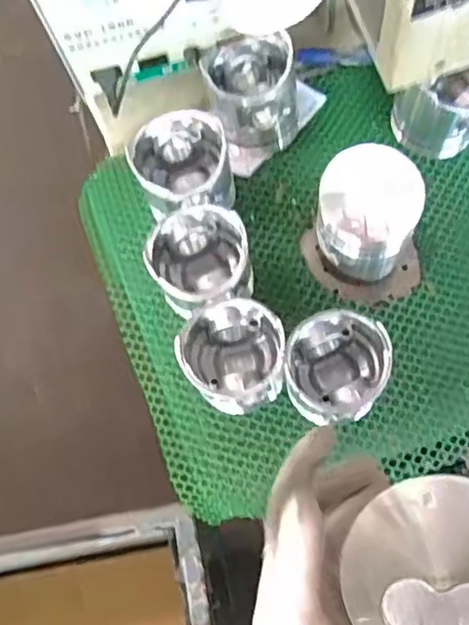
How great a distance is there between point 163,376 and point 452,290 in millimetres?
299

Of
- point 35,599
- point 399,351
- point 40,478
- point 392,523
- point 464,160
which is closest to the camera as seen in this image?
point 392,523

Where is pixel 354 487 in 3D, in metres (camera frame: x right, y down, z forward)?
(0.072, 0.105, 0.352)

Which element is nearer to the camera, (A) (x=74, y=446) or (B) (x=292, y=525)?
(B) (x=292, y=525)

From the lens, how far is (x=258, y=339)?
0.575 metres

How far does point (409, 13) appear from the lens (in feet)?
0.828

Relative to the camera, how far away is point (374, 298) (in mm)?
615

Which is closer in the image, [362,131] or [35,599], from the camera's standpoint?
[362,131]

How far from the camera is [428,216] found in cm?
62.9

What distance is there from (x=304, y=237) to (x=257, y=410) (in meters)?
0.183

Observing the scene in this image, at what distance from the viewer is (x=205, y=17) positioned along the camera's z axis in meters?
0.664

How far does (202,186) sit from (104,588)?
31.16 inches

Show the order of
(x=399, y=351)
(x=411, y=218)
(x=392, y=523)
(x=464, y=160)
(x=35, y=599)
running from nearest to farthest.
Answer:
(x=392, y=523), (x=411, y=218), (x=399, y=351), (x=464, y=160), (x=35, y=599)

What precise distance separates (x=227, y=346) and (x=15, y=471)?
105.7 centimetres

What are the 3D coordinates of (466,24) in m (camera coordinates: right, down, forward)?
(0.099, -0.120, 0.268)

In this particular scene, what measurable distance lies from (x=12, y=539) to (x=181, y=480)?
0.234m

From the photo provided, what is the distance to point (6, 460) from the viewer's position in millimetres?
1449

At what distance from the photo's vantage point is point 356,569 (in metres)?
0.268

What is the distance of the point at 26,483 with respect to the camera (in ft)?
4.762

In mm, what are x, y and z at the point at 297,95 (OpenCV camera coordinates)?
(70, -226, 680)

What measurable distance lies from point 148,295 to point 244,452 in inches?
7.44

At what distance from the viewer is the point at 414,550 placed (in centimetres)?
26.1

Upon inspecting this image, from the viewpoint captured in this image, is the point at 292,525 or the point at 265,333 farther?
the point at 265,333
